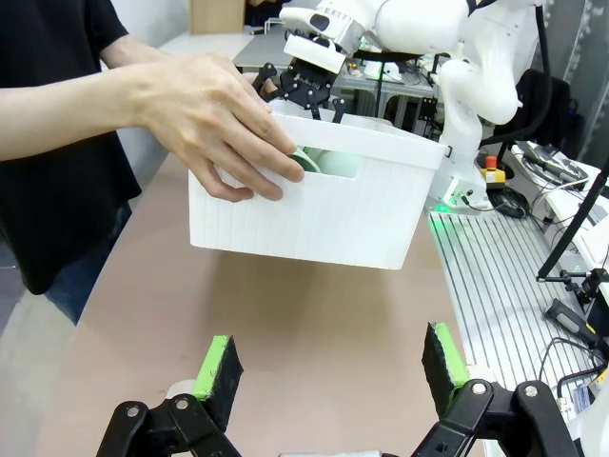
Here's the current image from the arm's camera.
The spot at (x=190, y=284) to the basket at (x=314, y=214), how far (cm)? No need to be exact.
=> About 28 centimeters
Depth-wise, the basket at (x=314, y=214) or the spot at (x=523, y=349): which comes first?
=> The basket at (x=314, y=214)
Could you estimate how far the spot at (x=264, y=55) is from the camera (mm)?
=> About 1862 millimeters
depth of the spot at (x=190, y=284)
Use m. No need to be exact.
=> About 0.53 meters
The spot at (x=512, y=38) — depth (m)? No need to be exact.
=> About 0.57 meters
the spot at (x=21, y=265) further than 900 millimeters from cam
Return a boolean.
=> False
